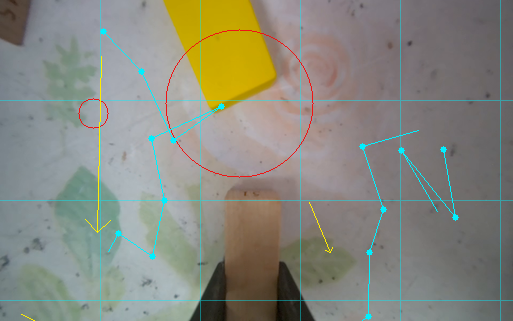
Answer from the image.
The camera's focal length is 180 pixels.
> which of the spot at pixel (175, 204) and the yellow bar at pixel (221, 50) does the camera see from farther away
spot at pixel (175, 204)
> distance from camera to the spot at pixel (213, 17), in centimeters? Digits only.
6.8
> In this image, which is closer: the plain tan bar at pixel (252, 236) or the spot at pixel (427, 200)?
plain tan bar at pixel (252, 236)
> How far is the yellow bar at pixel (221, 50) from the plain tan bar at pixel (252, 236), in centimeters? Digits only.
7.2
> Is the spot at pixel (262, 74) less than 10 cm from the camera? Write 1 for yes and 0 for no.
1
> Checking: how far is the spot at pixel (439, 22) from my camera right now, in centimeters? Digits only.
8.7
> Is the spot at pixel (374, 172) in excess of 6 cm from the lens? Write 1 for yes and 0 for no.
1
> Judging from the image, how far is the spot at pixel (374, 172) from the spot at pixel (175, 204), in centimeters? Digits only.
10.6
